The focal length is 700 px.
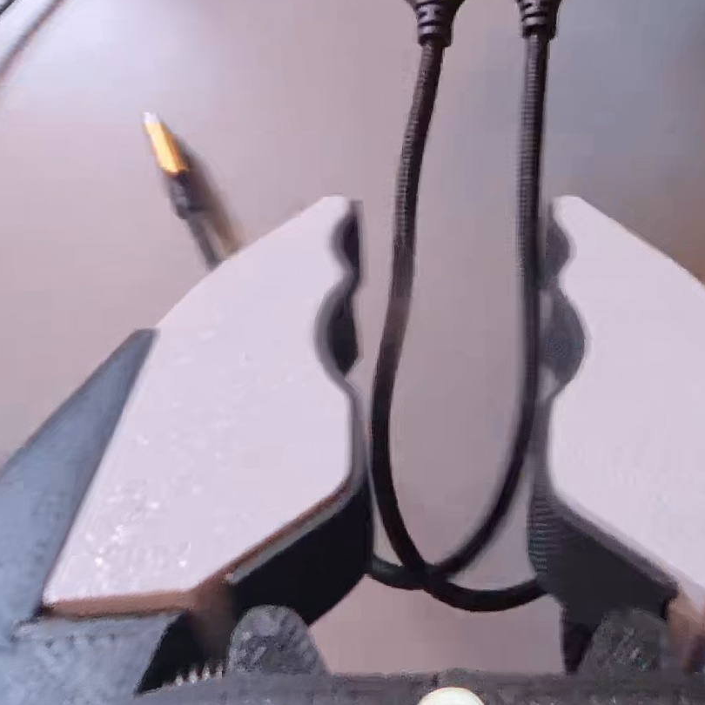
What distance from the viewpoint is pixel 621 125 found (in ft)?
0.654

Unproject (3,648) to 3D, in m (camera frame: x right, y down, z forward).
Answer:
(-0.028, 0.023, 0.067)

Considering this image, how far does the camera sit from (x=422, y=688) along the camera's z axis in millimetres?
57

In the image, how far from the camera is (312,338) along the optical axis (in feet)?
0.308

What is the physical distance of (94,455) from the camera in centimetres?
8.3

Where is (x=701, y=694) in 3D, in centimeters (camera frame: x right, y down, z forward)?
(2.7, 2.5, 5.3)

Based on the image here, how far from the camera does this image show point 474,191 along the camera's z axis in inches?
8.13

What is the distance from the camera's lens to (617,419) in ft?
0.258

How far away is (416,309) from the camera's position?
0.207 meters

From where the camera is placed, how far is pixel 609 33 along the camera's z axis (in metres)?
0.202

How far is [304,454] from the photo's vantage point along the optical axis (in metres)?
0.079

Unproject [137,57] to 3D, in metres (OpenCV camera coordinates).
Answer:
(-0.069, -0.099, 0.231)
